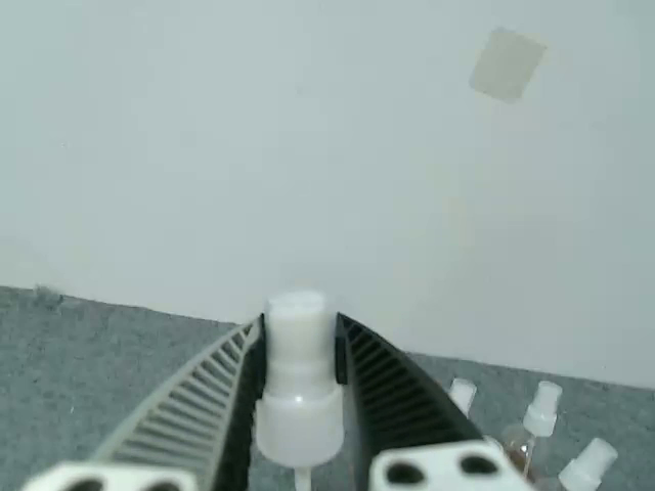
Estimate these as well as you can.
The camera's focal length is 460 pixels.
* **camera proximity the point at [176, 174] vs the point at [388, 285]:** point at [176, 174]
* **range delta the point at [44, 335] minus the point at [451, 411] (meters):** 0.33
* **range to the point at [274, 188] (meters):** 0.47
* **camera-nearest of the point at [151, 181] and the point at [547, 366]:** point at [151, 181]
* **the point at [44, 335] / the point at [151, 181] distance (meters):** 0.17
